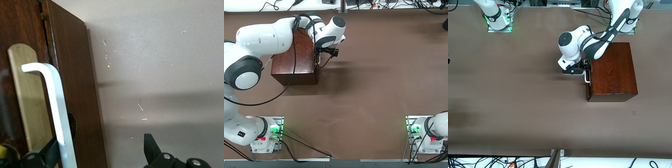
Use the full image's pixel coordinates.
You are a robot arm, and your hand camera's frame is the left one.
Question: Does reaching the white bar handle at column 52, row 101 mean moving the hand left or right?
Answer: Left

